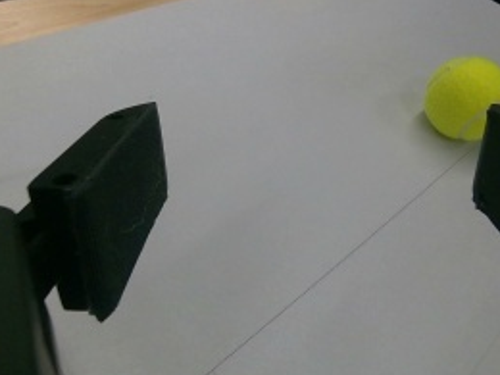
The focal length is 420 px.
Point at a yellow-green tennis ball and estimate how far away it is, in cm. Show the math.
Pixel: (472, 83)
Endpoints: (438, 130), (491, 62)
Span in pixels = √((491 - 438)² + (130 - 62)²) = 86 px
True span ≈ 6.4 cm
Depth = focal length × true span / span in pixels = 420 × 6.4 / 86 = 31.3 cm
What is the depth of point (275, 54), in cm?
38.3
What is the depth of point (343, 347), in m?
0.22
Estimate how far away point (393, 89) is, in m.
0.38
